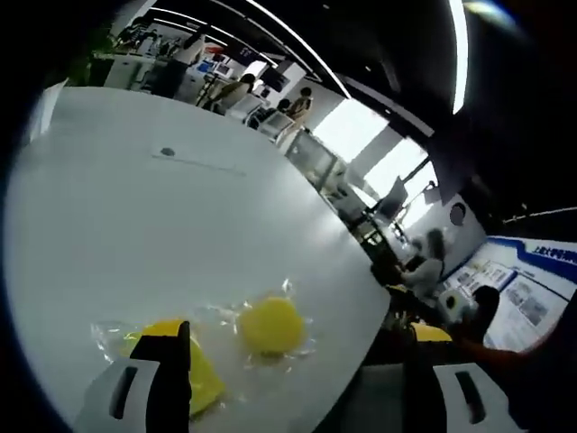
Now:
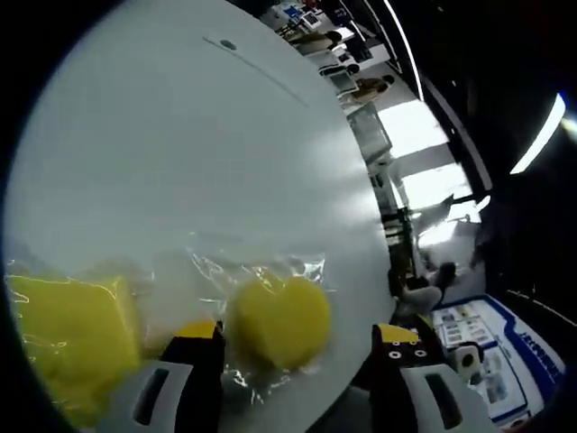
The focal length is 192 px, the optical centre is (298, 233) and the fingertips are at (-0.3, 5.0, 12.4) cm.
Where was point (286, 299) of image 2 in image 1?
[264, 312]
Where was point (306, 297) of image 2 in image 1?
[277, 306]
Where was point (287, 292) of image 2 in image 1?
[263, 307]
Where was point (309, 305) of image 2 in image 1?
[281, 310]
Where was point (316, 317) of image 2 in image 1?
[289, 316]
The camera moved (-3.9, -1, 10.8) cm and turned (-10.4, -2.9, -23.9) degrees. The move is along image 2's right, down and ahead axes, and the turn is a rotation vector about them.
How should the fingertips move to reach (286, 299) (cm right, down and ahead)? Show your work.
In image 1: (264, 312)
Lens distortion: too large to triangulate
Depth by eye ≈ 12.8 cm
Right of the camera ≈ -0.8 cm
Down from the camera ≈ 4.6 cm
Offset = (right, down, depth) - fingertips = (-0.8, 4.6, 12.8) - (-0.3, 5.0, 12.4) = (-0.5, -0.4, 0.4) cm
Would the fingertips close on that exact spot? yes
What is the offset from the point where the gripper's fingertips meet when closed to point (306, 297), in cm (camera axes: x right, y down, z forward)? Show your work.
In image 1: (277, 306)
Lens distortion: too large to triangulate
Depth by eye ≈ 13.9 cm
Right of the camera ≈ 0.6 cm
Down from the camera ≈ 4.8 cm
Offset = (right, down, depth) - fingertips = (0.6, 4.8, 13.9) - (-0.3, 5.0, 12.4) = (0.9, -0.2, 1.5) cm
Would the fingertips close on that exact spot? maybe
